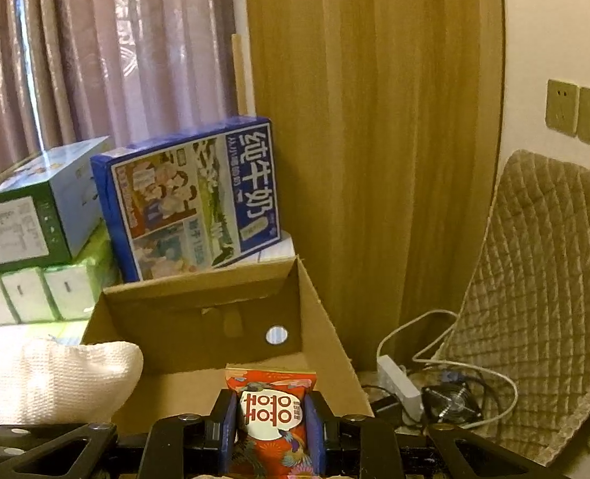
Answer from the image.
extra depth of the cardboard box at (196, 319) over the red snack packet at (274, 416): 29 centimetres
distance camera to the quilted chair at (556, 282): 55 centimetres
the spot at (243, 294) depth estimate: 42 centimetres
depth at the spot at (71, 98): 133 centimetres
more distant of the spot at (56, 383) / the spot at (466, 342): the spot at (466, 342)
